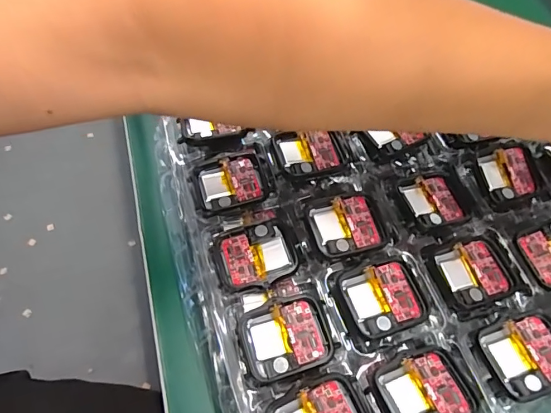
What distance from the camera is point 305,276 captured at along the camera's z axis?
240 mm

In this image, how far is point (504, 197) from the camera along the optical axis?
27.3cm

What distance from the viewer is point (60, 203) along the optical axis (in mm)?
1060

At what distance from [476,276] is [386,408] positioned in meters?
0.091

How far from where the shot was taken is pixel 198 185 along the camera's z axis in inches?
10.91

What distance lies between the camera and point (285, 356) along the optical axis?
0.221m

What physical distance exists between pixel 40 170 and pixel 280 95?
1060mm

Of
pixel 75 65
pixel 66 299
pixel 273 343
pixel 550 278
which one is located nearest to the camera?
pixel 75 65

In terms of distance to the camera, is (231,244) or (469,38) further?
(231,244)

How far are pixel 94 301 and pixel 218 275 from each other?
2.743 ft

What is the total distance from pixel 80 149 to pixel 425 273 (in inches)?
41.05

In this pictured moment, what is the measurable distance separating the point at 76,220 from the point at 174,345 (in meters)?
0.886

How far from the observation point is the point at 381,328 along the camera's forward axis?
221 millimetres

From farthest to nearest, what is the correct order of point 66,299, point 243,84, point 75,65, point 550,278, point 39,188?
point 39,188, point 66,299, point 550,278, point 243,84, point 75,65

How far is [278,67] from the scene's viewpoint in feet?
0.580

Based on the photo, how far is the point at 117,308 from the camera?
0.969m

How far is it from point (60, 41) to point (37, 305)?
0.957 meters

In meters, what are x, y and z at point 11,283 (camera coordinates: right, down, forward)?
(-0.583, 0.171, 0.980)

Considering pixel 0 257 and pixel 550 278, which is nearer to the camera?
pixel 550 278

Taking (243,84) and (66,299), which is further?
(66,299)

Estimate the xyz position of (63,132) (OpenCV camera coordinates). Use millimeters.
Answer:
(-522, -182, 1092)

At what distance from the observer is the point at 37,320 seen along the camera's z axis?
94.0 centimetres

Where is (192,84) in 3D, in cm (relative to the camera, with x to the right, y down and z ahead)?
(-3.5, -5.1, 18.8)
